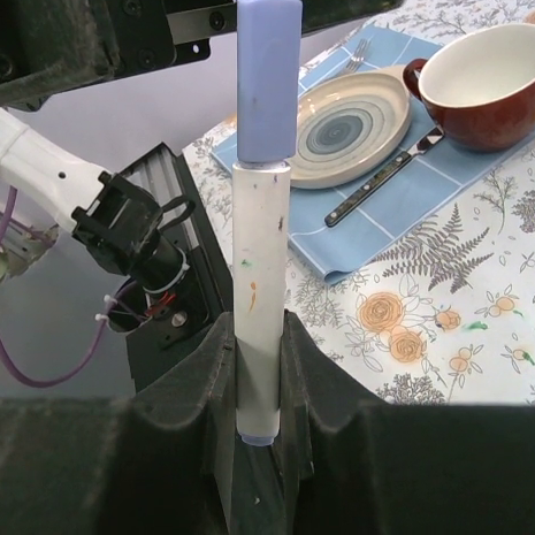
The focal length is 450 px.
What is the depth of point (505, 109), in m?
0.37
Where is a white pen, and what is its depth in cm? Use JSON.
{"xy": [262, 282], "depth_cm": 10.9}
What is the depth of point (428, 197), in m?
0.44
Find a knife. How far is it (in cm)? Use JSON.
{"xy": [369, 186], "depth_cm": 47.8}
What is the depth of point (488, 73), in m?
0.43
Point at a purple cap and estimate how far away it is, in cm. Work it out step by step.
Position in the image: (267, 79)
Opposite edges: (238, 78), (297, 81)
Apparent size = √((297 − 238)² + (81 − 78)²) = 59 px
Physical size ≈ 1.2 cm
Depth = focal length × physical size / apparent size = 450 × 1.2 / 59 = 9.2 cm
